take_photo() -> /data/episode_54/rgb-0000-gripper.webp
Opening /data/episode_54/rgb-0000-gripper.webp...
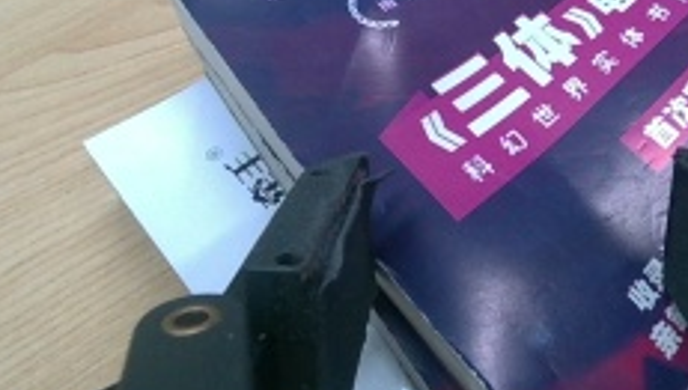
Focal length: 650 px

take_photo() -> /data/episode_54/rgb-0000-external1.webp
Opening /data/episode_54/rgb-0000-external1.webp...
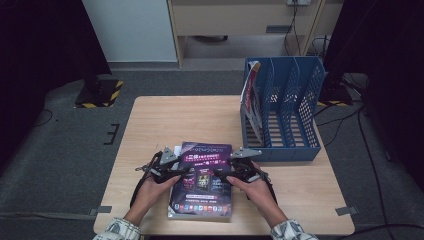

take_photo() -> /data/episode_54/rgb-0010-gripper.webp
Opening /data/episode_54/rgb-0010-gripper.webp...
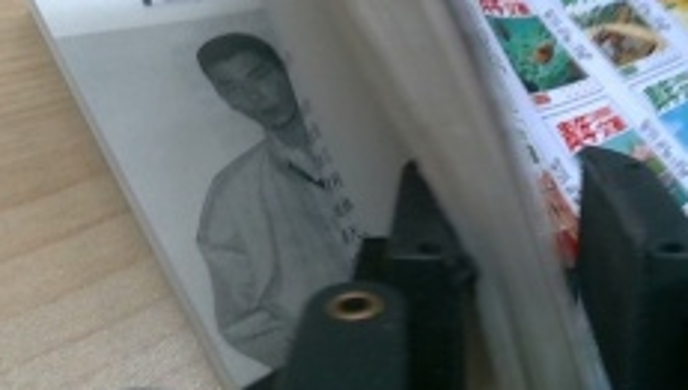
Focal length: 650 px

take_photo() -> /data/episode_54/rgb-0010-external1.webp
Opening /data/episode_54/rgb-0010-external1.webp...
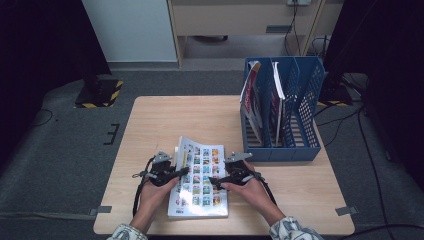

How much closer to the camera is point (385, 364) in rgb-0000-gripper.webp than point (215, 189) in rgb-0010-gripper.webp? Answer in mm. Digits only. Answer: 32
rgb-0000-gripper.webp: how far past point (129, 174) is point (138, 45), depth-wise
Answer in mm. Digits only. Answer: 53
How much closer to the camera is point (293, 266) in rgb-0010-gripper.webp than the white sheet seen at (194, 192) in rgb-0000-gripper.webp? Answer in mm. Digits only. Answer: 21
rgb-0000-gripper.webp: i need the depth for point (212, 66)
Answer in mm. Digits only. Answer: 143
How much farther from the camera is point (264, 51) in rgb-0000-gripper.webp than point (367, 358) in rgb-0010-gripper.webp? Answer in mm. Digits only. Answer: 70
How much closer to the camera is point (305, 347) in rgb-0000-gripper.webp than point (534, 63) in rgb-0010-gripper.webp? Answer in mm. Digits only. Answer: 75
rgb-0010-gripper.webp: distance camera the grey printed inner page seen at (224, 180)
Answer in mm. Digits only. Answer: 134
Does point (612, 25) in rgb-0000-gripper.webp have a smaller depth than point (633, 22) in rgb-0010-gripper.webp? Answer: Yes.
